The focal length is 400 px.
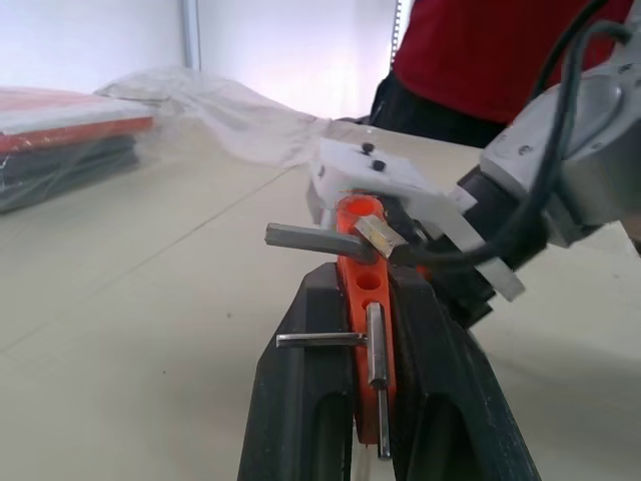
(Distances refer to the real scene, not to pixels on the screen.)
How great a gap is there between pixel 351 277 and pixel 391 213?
0.225 feet

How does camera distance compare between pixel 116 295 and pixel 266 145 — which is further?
pixel 266 145

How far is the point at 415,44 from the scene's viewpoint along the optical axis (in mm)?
725

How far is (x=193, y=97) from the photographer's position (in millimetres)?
568

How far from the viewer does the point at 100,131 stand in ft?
1.280

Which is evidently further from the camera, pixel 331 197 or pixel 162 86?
pixel 162 86

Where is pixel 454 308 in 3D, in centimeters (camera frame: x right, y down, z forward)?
(6.0, 2.9, 18.0)

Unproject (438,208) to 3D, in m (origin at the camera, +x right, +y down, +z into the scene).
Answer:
(0.044, -0.013, 0.150)

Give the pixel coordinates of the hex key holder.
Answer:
(369, 282)

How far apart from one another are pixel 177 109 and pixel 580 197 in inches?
18.02

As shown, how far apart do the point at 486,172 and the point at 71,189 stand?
375 millimetres

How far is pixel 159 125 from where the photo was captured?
19.48 inches

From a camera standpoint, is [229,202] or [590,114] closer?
[590,114]

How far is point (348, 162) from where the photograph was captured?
14.9 centimetres

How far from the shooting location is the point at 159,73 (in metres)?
0.589

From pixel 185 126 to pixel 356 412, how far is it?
49.7cm

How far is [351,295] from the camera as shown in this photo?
2.85 inches

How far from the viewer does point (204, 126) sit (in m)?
0.503
